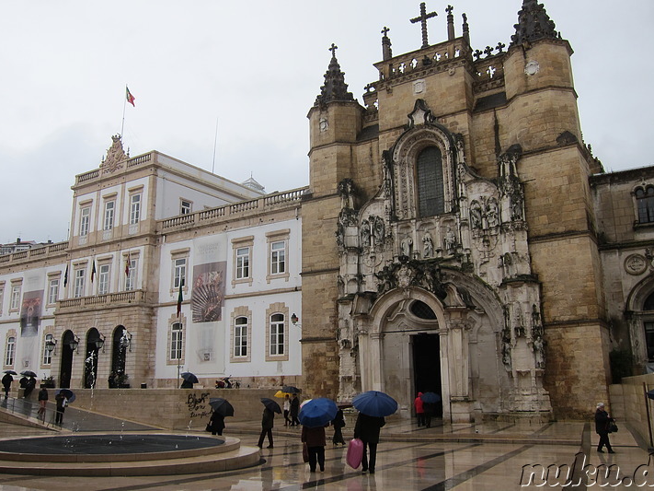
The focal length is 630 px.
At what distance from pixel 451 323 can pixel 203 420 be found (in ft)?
32.7

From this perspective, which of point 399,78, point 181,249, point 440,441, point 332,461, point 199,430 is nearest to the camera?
point 332,461

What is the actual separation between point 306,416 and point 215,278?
21.4 m

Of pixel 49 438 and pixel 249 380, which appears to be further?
pixel 249 380

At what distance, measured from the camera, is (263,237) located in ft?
102

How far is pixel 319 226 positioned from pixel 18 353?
988 inches

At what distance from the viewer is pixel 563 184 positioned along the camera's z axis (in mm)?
22323

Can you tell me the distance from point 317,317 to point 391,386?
4489 mm

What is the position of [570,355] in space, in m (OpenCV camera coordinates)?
(8.24, 3.70, 21.26)

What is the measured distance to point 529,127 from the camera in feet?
76.7

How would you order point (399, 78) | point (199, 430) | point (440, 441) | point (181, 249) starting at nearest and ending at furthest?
point (440, 441), point (199, 430), point (399, 78), point (181, 249)

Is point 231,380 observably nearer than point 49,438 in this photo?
No

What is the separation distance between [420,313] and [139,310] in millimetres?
16778

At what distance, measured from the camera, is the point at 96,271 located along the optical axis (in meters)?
37.3

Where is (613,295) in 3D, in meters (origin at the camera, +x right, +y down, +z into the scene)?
(10.42, 1.80, 22.85)

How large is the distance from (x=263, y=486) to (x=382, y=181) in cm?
1829

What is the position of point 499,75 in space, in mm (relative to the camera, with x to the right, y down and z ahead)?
(7103, -6992, 25790)

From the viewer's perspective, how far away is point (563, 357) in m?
21.4

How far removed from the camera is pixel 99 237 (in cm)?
3772

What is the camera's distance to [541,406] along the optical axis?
21.1m

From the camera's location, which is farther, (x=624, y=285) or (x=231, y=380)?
(x=231, y=380)

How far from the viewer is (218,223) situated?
3286cm

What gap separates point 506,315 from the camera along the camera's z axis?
22.3 meters
